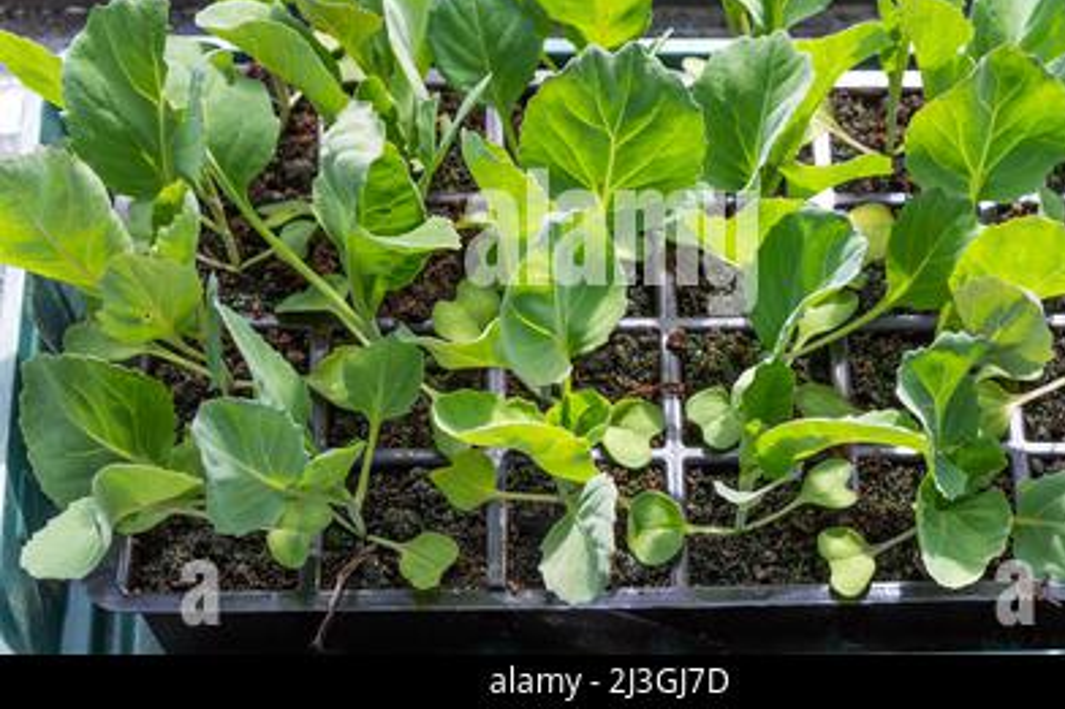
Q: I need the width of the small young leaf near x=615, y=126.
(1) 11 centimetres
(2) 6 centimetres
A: (2)
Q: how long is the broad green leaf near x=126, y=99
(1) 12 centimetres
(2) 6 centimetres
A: (2)
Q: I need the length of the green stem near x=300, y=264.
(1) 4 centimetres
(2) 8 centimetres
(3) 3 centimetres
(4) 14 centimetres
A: (2)
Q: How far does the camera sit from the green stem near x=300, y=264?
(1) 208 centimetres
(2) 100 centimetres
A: (2)
